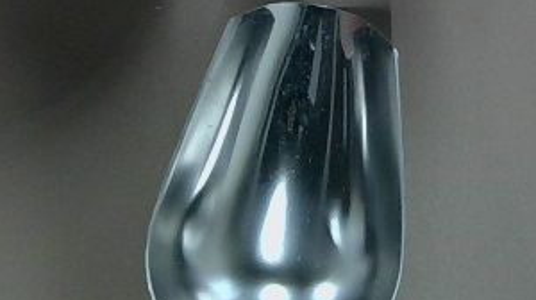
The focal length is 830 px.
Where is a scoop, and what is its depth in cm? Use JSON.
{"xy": [272, 216], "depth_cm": 32.6}
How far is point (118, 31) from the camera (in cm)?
35.0
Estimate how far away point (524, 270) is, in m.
0.36
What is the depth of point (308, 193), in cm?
32.8
